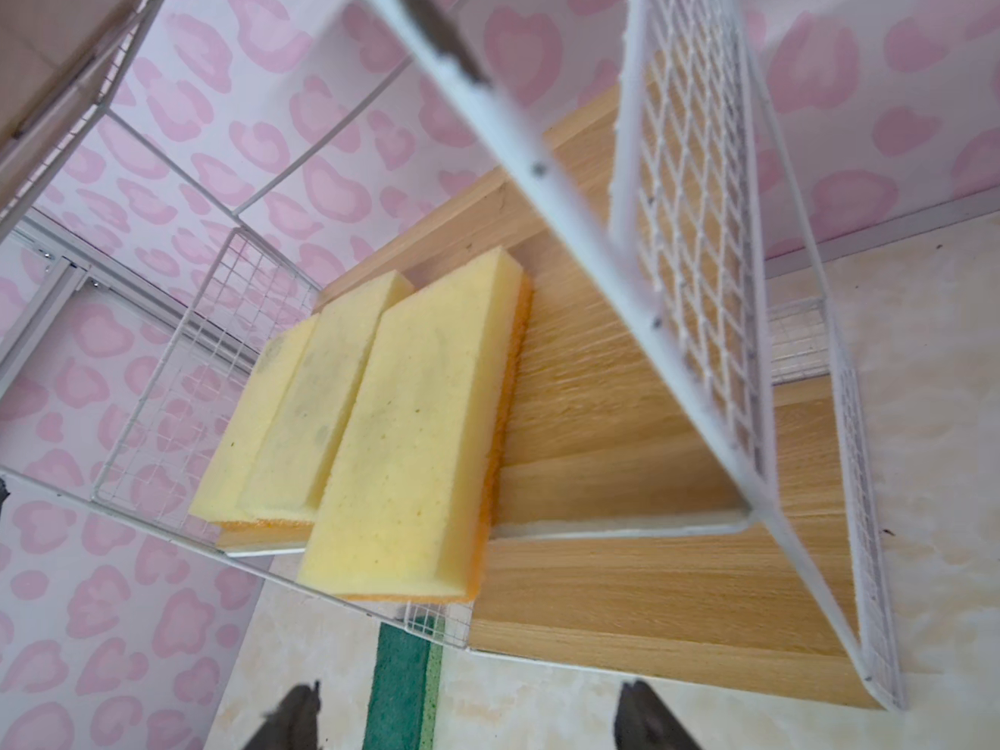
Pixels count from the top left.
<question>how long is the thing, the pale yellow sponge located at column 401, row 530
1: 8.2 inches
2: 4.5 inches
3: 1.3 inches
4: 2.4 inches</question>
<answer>2</answer>
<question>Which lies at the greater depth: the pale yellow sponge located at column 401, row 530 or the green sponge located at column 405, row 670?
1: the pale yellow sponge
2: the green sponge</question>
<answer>2</answer>
